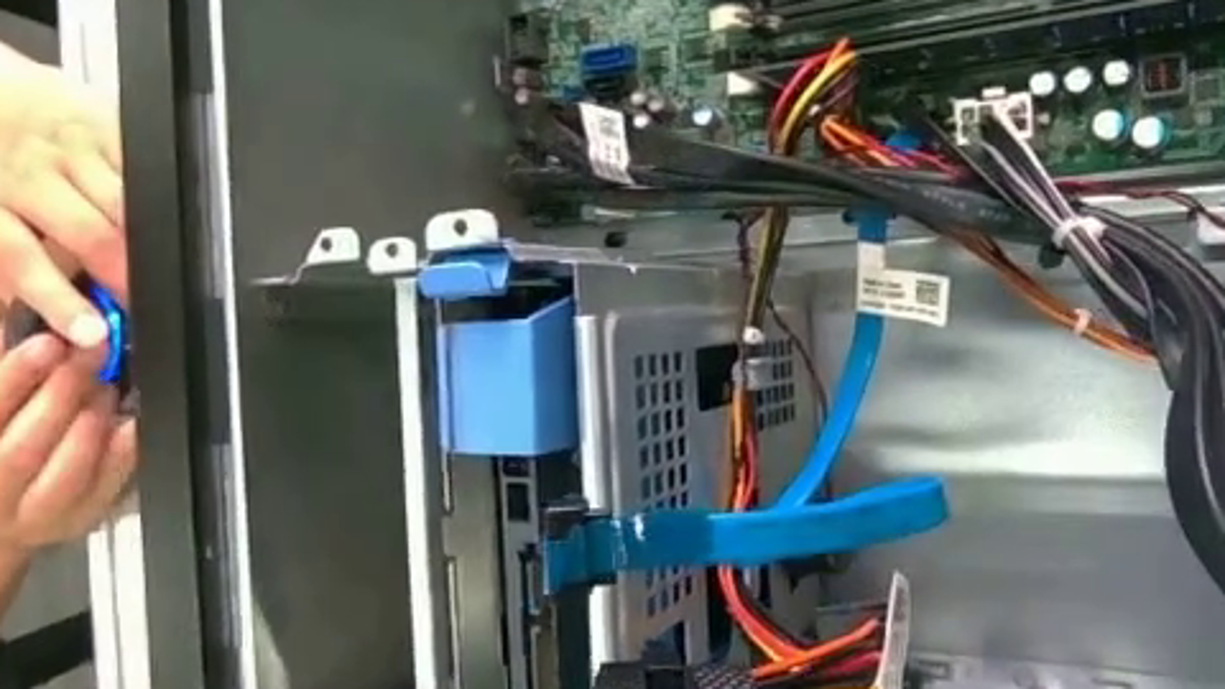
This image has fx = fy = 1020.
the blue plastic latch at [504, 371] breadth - 2.7 cm
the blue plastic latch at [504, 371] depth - 19.6 cm
